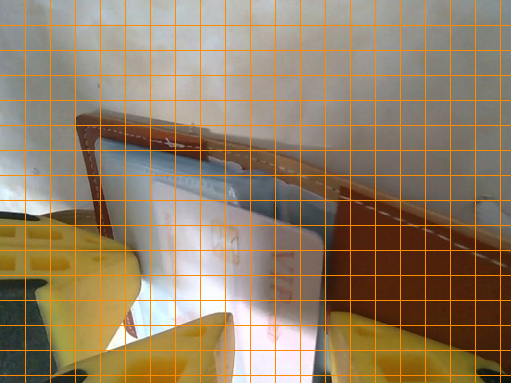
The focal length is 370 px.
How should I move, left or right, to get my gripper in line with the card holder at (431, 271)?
right
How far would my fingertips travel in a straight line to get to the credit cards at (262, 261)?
18 mm
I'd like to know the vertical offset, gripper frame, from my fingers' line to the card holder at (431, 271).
up by 25 mm
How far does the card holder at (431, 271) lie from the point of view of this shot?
74 mm
